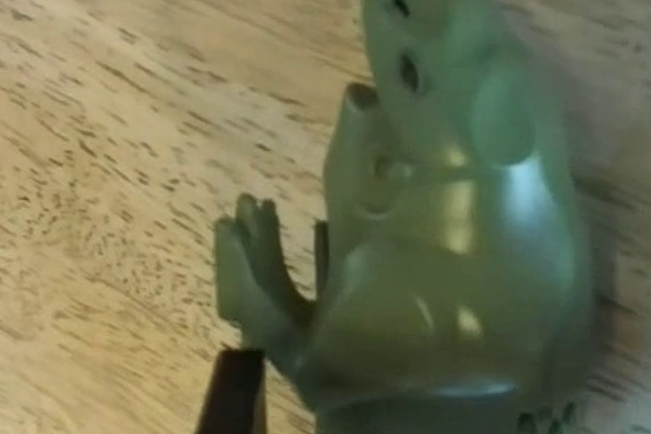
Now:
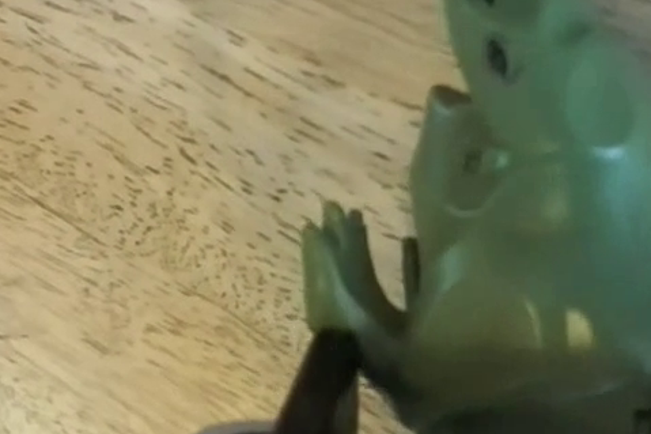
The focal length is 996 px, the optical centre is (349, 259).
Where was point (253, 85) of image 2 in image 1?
[145, 80]
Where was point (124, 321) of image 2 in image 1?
[34, 308]
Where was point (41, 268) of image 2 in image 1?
out of view
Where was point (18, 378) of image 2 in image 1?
out of view
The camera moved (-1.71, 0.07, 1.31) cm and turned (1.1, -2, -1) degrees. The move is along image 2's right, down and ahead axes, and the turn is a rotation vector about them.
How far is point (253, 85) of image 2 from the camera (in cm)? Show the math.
Same point in image 1: (145, 80)
Lens distortion: small
Without the rotation = (145, 80) rotated by (-1.1, 2, 1) degrees = (185, 98)
Shift in x = 185 - 253 = -68 px
Pixels from centre = 185 - 349 = -164 px
Depth = (focal length * move right - pixels from centre * move ahead) / shift = (996 * (-1.71) - (-164) * 1.31) / (-68) = (-1703.16 - (-214.84)) / (-68) = -1488.32 / (-68) = 21.9 cm
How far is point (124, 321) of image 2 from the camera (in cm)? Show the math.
Same point in image 1: (34, 308)
Lens distortion: small
Without the rotation = (34, 308) rotated by (-1.1, 2, 1) degrees = (71, 321)
Shift in x = 71 - 124 = -53 px
Pixels from centre = 71 - 349 = -278 px
Depth = (focal length * move right - pixels from centre * move ahead) / shift = (996 * (-1.71) - (-278) * 1.31) / (-53) = (-1703.16 - (-364.18)) / (-53) = -1338.98 / (-53) = 25.3 cm
